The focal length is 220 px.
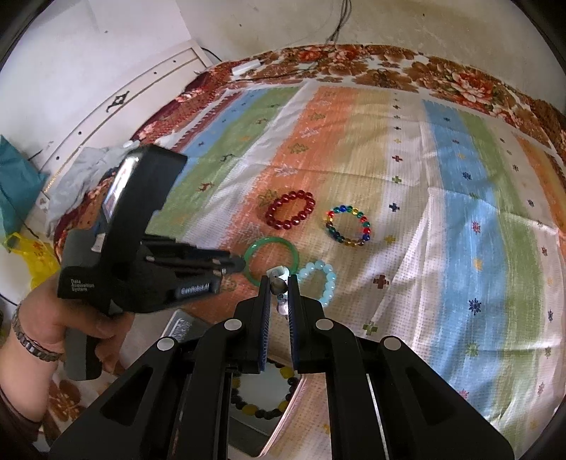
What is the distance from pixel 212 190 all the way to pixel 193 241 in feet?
0.367

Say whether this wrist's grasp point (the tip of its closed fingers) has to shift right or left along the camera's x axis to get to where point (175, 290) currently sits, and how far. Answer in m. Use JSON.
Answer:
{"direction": "left", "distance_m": 0.067}

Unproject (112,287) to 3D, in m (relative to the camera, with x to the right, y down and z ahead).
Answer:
(-0.097, 0.032, 0.094)

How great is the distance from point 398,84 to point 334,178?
52.8cm

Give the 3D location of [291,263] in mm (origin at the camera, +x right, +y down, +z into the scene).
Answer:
(12, 40, 276)

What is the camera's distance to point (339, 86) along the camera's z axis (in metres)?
0.554

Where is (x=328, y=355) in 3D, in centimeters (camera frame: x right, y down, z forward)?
(1.6, 4.2, 6.5)

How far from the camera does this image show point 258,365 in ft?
0.202

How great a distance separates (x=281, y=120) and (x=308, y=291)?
42.3 centimetres

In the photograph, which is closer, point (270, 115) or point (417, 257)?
point (417, 257)

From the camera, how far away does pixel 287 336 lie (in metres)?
0.221

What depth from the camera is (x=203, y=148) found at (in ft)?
1.627

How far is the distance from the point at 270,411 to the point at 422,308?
7.91 inches

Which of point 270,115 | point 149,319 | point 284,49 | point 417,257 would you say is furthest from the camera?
point 284,49

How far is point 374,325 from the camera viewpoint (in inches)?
8.05

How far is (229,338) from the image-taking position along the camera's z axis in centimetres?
6.8

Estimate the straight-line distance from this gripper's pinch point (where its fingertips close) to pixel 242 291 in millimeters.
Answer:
152

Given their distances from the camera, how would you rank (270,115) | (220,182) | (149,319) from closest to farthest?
(149,319) → (220,182) → (270,115)

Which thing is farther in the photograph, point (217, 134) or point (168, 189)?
point (217, 134)

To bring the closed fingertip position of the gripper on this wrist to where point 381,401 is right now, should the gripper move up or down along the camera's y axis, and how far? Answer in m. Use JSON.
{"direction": "down", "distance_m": 0.016}

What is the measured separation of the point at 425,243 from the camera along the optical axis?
0.790ft

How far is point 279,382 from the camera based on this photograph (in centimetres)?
18.8

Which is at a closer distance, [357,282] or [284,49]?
[357,282]

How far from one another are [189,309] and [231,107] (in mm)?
625

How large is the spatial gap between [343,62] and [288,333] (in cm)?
92.0

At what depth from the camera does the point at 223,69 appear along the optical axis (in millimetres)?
856

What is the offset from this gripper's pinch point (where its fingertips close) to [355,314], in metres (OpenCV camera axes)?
(0.080, 0.054, 0.090)
